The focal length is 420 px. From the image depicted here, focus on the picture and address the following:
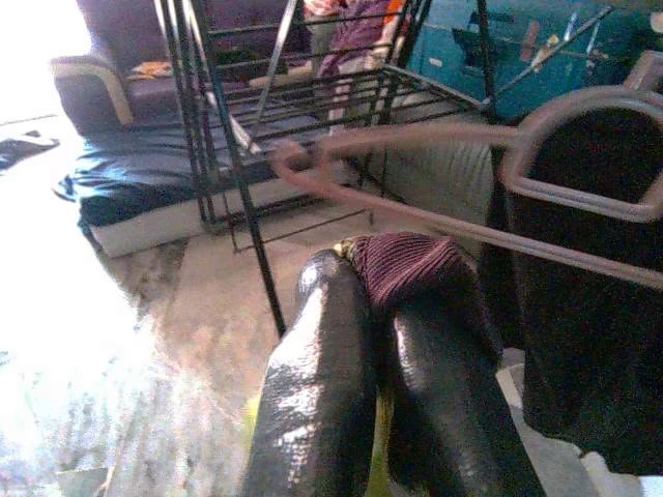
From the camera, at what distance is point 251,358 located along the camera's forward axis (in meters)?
0.94

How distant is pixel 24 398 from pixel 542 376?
97.3 cm

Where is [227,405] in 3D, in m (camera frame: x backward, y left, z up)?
(-0.855, 0.220, -0.319)

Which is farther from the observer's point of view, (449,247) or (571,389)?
(571,389)

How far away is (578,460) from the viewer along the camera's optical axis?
0.77 m

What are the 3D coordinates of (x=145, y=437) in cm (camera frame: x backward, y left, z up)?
(-80.1, 36.4, -36.1)

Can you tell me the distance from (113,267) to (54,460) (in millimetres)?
544

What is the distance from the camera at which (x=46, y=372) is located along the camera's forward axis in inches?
35.95

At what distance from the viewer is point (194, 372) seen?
0.92 m

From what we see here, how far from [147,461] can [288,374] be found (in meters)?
0.86

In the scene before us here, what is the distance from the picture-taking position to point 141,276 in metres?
1.15

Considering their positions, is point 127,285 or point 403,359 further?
point 127,285

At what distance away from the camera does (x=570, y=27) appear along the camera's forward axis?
79.3 centimetres

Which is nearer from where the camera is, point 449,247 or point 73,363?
point 449,247

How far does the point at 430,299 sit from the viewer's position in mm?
70

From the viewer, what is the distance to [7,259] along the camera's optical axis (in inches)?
47.55

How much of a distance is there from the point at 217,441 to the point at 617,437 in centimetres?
65.9

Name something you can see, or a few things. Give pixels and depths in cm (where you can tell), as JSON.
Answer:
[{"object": "thin brown hanger", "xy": [435, 187]}, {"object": "dark maroon knit collar", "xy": [409, 272], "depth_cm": 6.9}]
